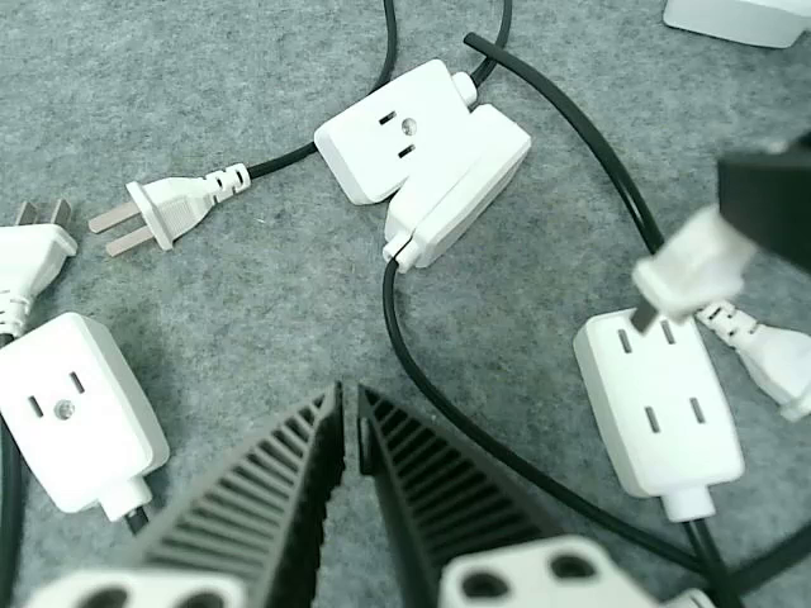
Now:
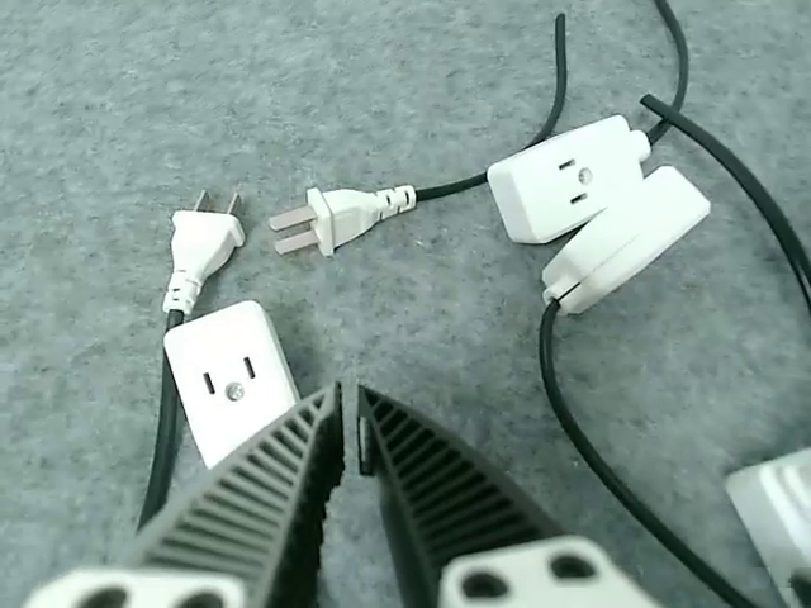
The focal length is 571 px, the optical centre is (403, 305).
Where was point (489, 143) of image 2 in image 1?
[325, 106]
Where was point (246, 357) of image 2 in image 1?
[72, 372]
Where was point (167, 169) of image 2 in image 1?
out of view
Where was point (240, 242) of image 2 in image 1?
[71, 251]
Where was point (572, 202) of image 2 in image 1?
[400, 155]
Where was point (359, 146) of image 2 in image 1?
[190, 129]
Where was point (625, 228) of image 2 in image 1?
[447, 175]
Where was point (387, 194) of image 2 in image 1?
[216, 176]
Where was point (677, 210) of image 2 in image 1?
[497, 150]
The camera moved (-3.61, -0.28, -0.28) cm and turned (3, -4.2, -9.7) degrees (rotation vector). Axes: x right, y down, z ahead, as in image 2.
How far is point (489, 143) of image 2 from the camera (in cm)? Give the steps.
Same point in image 1: (325, 106)
Lens distortion: small
With the camera's turn undone = (325, 106) rotated by (-3, 4.2, 9.7) degrees = (399, 133)
Parallax in x = 399 - 489 = -90 px
Pixels from centre = 399 - 403 = -4 px
Depth = (focal length * move right - pixels from centre * move ahead) / parallax = (571 * (-3.61) - (-4) * (-0.28)) / (-90) = (-2061.31 - 1.12) / (-90) = -2062.43 / (-90) = 22.9 cm
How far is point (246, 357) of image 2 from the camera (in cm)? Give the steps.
Same point in image 1: (72, 372)
Lens distortion: small
With the camera's turn undone = (72, 372) rotated by (-3, 4.2, 9.7) degrees = (115, 348)
Parallax in x = 115 - 246 = -131 px
Pixels from centre = 115 - 403 = -288 px
Depth = (focal length * move right - pixels from centre * move ahead) / parallax = (571 * (-3.61) - (-288) * (-0.28)) / (-131) = (-2061.31 - 80.64) / (-131) = -2141.95 / (-131) = 16.4 cm
